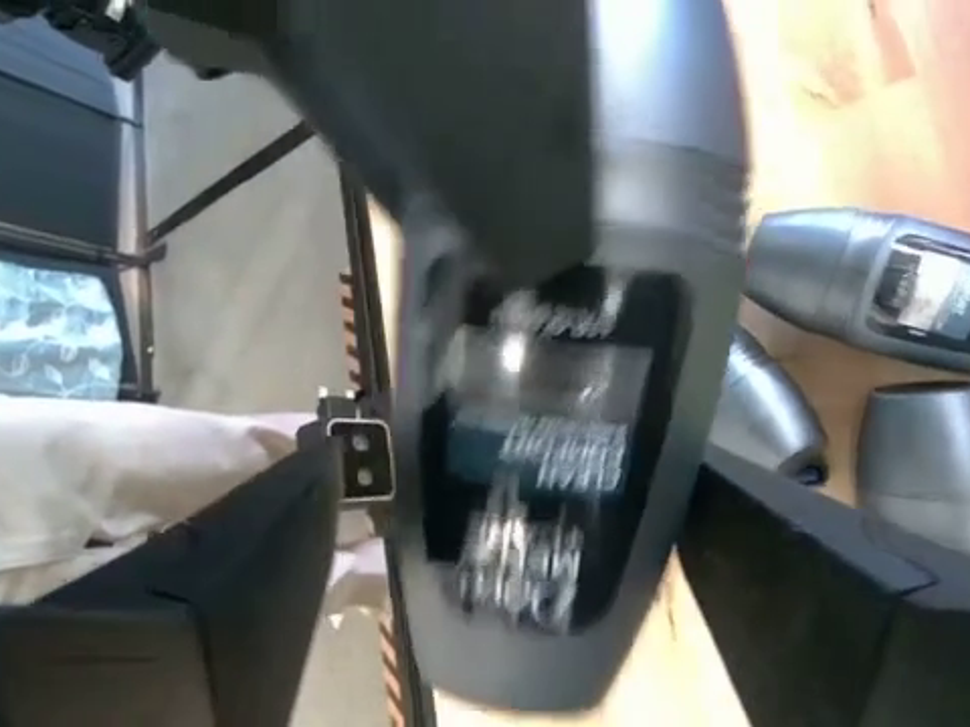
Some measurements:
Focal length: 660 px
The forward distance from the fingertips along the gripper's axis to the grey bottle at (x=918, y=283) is 4.1in.
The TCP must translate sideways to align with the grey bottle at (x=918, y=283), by 5.4in right.
